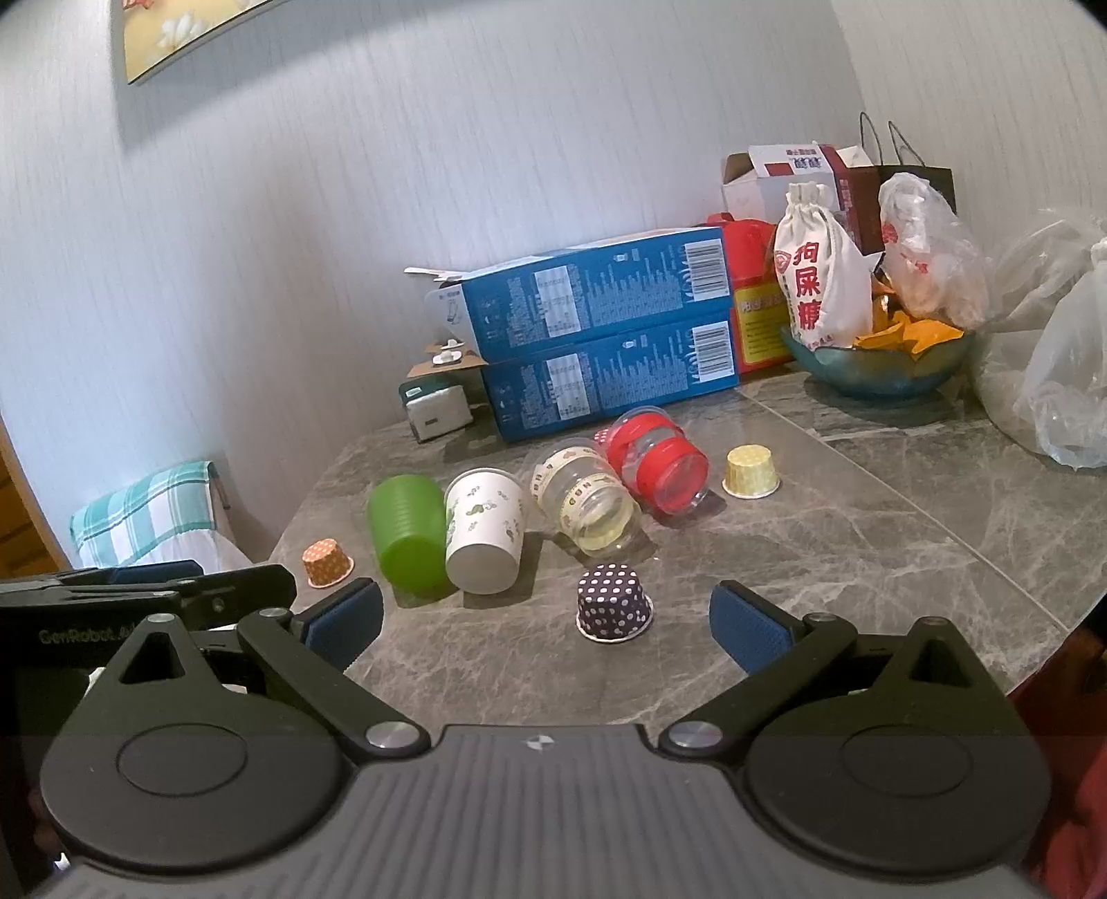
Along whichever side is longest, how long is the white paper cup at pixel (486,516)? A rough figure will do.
From one end to the other, the white paper cup at pixel (486,516) is roughly 97 millimeters.
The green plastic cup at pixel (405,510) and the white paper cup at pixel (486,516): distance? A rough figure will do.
From the green plastic cup at pixel (405,510) to the white paper cup at pixel (486,516) it is 72 millimeters.
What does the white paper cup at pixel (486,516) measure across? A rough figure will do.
The span of the white paper cup at pixel (486,516) from edge to edge is 54 millimeters.
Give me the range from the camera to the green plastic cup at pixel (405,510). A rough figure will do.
Seen from the camera, the green plastic cup at pixel (405,510) lies at a depth of 388 millimeters.
